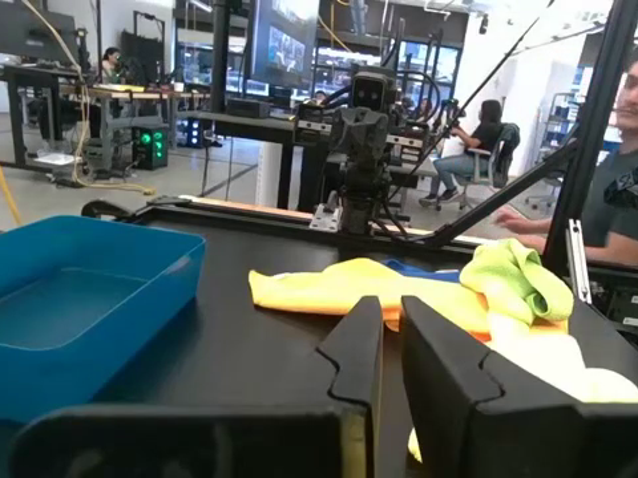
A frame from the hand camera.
Query: How far should you strafe to line up with the lime green towel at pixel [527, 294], in cm? Return JSON. Count right as positive.
Result: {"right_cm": 19.3}
Query: The lime green towel: how far in front of the fingers, along the direction the hand points, in cm? Return JSON.
Result: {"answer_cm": 35.5}
